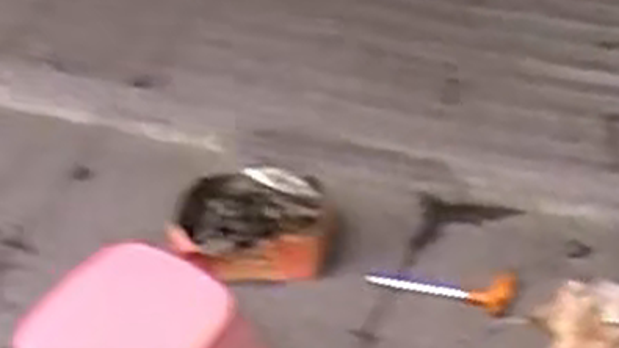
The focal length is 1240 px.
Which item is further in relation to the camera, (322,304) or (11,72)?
(11,72)

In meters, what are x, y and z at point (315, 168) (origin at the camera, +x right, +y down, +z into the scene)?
(0.010, -0.009, 1.915)

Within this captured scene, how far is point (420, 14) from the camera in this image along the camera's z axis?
2.127m

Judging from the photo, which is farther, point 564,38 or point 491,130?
point 564,38

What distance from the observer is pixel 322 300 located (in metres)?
1.696

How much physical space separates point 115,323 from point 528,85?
82.1 centimetres

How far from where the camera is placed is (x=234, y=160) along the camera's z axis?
1.925 m

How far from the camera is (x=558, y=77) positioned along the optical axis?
1938 millimetres

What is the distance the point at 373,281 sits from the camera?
66.93 inches

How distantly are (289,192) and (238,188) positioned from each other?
0.234 ft

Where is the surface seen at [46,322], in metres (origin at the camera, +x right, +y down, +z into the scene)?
(-0.297, 0.168, 1.473)

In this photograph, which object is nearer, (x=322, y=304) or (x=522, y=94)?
(x=322, y=304)

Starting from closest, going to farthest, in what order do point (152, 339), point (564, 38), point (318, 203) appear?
point (152, 339) → point (318, 203) → point (564, 38)

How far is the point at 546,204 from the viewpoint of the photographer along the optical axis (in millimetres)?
1731

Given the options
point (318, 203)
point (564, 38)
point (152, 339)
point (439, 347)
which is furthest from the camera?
point (564, 38)

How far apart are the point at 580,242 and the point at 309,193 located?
1.359ft

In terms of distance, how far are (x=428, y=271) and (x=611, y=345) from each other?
0.950ft

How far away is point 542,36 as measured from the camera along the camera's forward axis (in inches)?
79.94

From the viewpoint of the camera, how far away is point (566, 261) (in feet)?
5.355

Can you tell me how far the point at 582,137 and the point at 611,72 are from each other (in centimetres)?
14.4

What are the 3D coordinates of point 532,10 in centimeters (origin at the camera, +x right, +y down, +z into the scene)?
(37.9, -28.0, 209.1)

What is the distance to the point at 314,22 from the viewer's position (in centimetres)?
211.1

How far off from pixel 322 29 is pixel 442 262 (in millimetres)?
575
